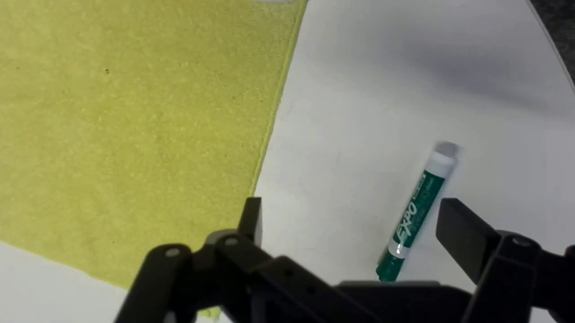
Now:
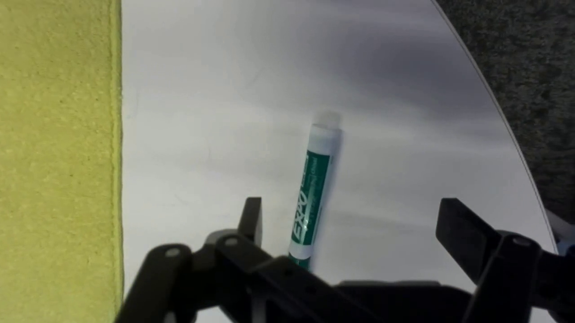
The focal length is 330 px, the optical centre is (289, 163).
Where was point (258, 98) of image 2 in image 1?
[391, 121]
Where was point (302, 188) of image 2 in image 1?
[413, 200]
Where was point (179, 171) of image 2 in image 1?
[310, 167]
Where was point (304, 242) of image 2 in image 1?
[404, 244]
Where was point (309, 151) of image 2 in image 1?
[426, 172]
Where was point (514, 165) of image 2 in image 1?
out of view
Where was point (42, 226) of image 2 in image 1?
[192, 190]
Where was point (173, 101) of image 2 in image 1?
[320, 112]
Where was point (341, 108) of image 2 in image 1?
[461, 141]
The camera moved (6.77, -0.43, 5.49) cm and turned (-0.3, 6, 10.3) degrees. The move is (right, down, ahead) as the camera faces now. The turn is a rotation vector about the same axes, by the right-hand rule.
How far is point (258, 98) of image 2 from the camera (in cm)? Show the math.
In image 1: (391, 121)
Lens distortion: small
With the camera's turn undone = (391, 121) rotated by (0.3, -6, -10.3) degrees = (345, 106)
Parallax in x = 345 - 258 = 87 px
Pixels from centre = 345 - 289 = 56 px
Depth = (focal length × move right - pixels from centre × move ahead) / parallax = (330 × 6.77 - 56 × 5.49) / 87 = (2234.1 - 307.44) / 87 = 1926.66 / 87 = 22.1 cm
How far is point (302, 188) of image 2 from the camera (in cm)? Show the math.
In image 1: (413, 200)
Lens distortion: small
With the camera's turn undone = (413, 200) rotated by (0.3, -6, -10.3) degrees = (379, 178)
Parallax in x = 379 - 302 = 77 px
Pixels from centre = 379 - 289 = 90 px
Depth = (focal length × move right - pixels from centre × move ahead) / parallax = (330 × 6.77 - 90 × 5.49) / 77 = (2234.1 - 494.1) / 77 = 1740 / 77 = 22.6 cm
